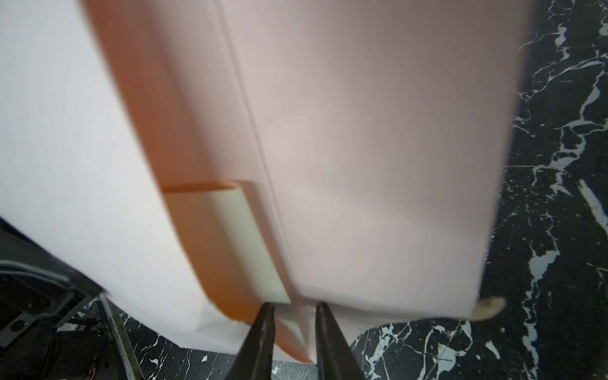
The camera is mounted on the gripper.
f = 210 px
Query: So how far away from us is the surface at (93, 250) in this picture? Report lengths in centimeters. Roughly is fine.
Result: 7 centimetres.
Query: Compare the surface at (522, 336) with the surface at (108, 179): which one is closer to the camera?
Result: The surface at (108, 179).
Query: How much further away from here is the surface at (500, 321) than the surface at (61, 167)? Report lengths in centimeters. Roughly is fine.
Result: 12 centimetres.
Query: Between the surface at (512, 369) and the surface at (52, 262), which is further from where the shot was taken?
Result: The surface at (512, 369).
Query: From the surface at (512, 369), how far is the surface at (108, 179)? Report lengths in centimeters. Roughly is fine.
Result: 28 centimetres.
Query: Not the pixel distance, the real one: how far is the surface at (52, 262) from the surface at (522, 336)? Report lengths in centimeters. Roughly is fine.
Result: 29 centimetres.
